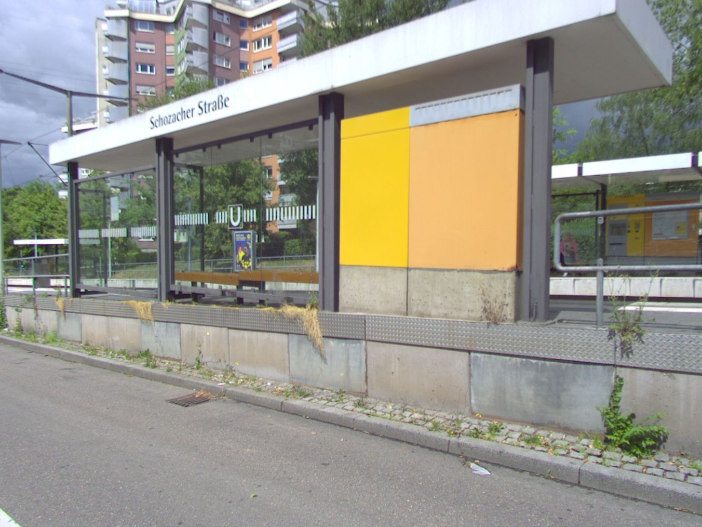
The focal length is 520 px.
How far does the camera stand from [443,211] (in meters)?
4.86

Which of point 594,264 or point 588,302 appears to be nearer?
point 594,264

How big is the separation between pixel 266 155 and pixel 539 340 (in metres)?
6.82

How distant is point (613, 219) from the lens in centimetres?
402

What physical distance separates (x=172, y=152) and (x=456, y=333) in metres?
5.46

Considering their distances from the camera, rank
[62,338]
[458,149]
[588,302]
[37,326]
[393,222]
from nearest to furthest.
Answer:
[458,149], [393,222], [588,302], [62,338], [37,326]

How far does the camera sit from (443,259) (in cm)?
490

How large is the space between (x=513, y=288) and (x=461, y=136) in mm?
1427

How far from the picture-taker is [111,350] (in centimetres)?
902

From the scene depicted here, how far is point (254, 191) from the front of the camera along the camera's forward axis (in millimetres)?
38423

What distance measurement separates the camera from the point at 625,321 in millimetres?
4410

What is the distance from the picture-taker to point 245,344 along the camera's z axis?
22.1 ft

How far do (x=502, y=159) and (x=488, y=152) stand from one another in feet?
0.46

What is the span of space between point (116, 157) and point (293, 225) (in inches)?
2184

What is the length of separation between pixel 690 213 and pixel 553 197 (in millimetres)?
10725

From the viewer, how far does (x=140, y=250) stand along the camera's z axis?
63991 mm

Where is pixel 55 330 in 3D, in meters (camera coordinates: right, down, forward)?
(-6.32, 1.39, 10.89)

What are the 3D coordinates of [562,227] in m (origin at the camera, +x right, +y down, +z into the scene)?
(1.72, -0.29, 4.26)

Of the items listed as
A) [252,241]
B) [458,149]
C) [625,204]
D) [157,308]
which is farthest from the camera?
[252,241]

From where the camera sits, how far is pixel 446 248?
486 centimetres

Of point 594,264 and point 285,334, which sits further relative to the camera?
point 285,334

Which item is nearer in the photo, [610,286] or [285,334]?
[610,286]

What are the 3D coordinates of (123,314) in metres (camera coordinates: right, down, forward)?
(-3.92, 0.86, 8.85)
